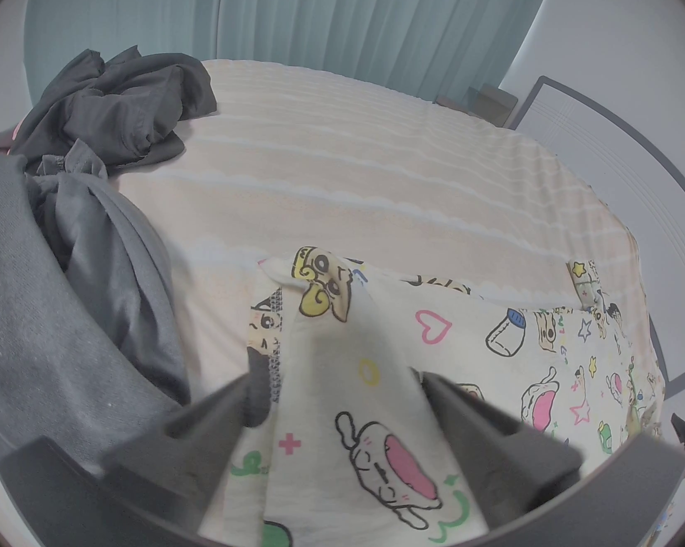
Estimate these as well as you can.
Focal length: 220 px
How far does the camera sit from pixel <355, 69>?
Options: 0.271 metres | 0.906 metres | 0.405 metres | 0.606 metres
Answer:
0.906 metres
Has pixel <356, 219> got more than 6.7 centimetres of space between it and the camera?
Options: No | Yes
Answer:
Yes
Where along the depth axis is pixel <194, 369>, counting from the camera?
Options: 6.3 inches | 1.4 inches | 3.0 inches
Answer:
3.0 inches
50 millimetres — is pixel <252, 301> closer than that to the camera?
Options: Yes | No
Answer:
No
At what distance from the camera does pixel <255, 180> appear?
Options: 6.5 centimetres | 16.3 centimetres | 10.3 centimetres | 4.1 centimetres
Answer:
16.3 centimetres
